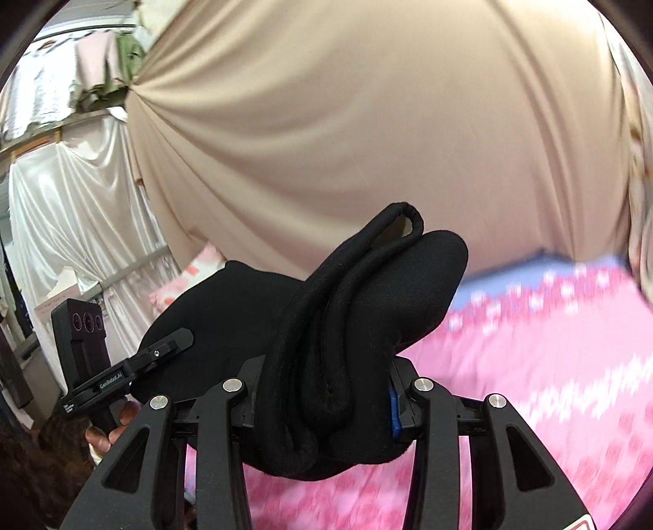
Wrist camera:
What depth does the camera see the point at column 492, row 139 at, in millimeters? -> 348 mm
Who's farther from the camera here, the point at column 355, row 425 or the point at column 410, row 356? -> The point at column 410, row 356
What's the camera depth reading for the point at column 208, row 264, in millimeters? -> 906 mm
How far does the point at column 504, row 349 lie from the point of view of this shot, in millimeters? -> 359 mm
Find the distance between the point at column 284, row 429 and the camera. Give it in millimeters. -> 70 mm
